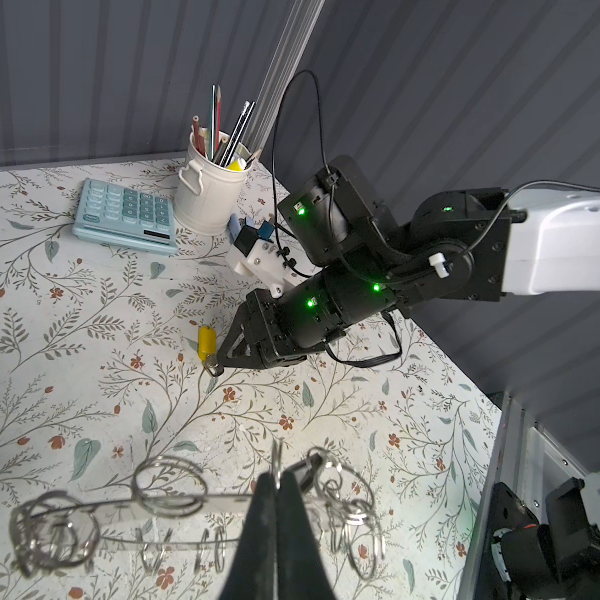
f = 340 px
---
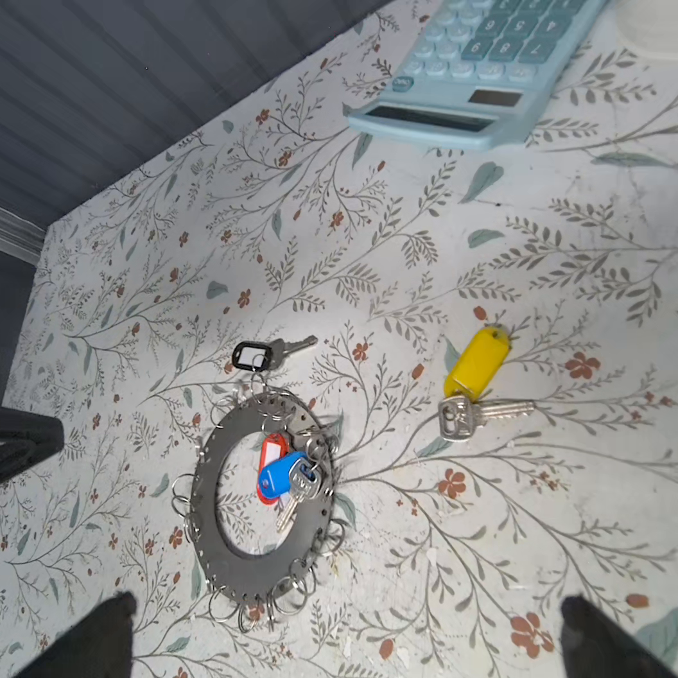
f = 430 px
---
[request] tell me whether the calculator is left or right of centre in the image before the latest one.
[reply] Left.
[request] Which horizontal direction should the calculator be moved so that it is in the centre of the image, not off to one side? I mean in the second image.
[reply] Left.
